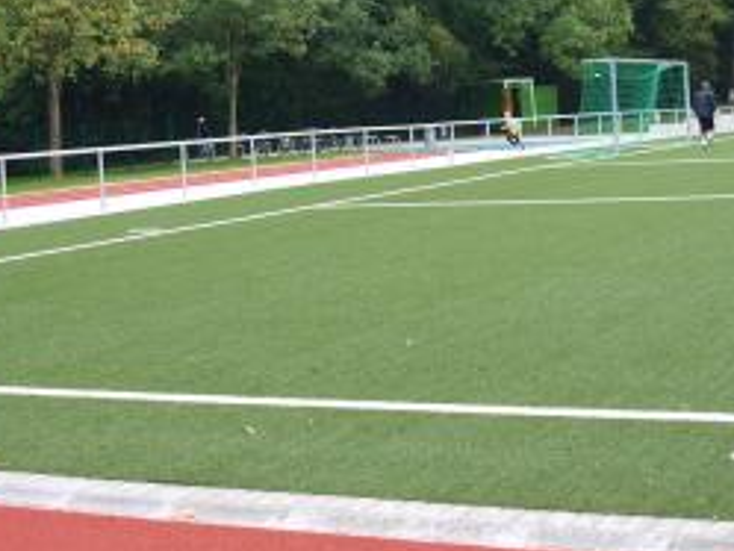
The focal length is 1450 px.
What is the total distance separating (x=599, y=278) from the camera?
1340 centimetres

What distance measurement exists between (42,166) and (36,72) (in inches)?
127

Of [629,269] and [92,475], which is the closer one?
[92,475]

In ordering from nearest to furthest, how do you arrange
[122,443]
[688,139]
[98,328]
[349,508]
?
1. [349,508]
2. [122,443]
3. [98,328]
4. [688,139]

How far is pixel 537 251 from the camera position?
51.8 feet

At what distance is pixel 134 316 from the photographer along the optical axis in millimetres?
12827

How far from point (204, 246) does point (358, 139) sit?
28.8 metres

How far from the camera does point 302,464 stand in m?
7.45

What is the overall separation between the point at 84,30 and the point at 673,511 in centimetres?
3579

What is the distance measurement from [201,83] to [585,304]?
40919mm

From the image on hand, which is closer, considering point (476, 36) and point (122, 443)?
point (122, 443)

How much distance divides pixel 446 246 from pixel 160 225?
646 centimetres

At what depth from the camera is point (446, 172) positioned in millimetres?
32777

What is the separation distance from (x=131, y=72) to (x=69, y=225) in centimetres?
2368

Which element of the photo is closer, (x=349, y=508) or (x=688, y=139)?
(x=349, y=508)

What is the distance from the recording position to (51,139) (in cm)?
4377

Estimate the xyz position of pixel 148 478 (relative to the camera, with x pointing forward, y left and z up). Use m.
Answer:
(7.43, 1.08, -1.00)

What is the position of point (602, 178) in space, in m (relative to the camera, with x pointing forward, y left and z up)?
(27.57, -4.52, 1.86)

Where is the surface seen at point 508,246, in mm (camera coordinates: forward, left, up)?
(16562, -1621, 340)

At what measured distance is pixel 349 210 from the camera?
75.1 feet

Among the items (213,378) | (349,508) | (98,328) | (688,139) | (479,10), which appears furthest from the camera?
(479,10)

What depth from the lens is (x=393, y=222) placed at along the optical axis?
20432 mm

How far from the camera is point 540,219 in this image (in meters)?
19.6
